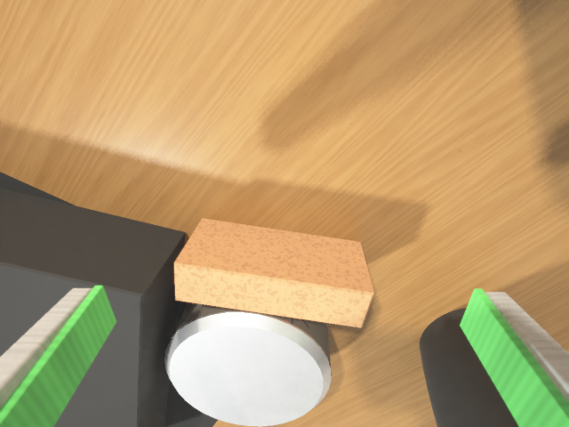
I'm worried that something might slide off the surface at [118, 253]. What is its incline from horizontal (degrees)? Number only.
90
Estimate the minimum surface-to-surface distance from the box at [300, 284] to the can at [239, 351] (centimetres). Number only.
0.7
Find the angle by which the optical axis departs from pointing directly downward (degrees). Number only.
28
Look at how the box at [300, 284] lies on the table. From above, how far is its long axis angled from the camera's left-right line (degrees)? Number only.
8
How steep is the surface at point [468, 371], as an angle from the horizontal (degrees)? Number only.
86
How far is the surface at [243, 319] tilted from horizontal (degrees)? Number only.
45
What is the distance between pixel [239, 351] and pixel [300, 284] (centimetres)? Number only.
5.2
